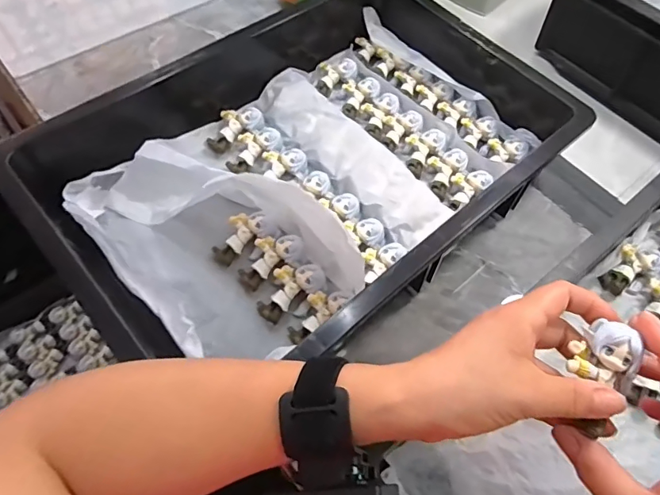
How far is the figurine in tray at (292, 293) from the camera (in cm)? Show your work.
Edge pixels: (259, 313), (319, 268)
Actual size ≈ 6.6 cm
Apparent size = √((319 − 259)² + (313 − 268)²) = 75 px
Focal length ≈ 470 px
Distance from the camera = focal length × actual size / apparent size = 470 × 6.6 / 75 = 41.4 cm
